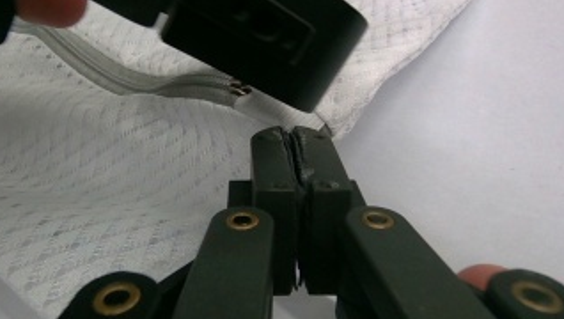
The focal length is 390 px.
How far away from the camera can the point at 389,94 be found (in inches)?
6.51

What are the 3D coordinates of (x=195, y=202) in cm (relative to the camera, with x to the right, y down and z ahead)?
(-2.9, 1.4, 12.7)

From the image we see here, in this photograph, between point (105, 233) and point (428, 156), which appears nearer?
point (105, 233)

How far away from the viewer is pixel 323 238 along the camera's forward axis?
7.9 centimetres

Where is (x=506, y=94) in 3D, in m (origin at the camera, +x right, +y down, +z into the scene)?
(0.096, -0.028, 0.169)

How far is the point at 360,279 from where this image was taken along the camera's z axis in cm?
6.5

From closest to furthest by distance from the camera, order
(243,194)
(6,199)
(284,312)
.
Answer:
(243,194), (284,312), (6,199)

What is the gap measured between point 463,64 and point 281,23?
5.81 inches

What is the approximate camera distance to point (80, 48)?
176mm

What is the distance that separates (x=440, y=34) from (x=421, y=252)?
15.9 centimetres

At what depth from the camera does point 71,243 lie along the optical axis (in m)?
0.113

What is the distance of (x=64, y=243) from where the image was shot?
0.113 m

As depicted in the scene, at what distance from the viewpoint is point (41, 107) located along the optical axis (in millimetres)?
162

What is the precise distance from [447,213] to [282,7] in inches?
4.00

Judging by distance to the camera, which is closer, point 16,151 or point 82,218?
point 82,218

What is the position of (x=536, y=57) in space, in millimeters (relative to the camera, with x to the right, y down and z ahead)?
(120, -48, 184)

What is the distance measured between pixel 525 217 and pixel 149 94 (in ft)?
0.486

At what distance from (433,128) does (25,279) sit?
0.147 metres

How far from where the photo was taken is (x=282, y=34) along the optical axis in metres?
0.060

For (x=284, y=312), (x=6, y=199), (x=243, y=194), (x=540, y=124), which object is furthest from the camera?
(x=540, y=124)

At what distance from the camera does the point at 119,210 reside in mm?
129

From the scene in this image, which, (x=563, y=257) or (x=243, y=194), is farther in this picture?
(x=563, y=257)

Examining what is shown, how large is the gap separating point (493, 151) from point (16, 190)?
18.1 cm
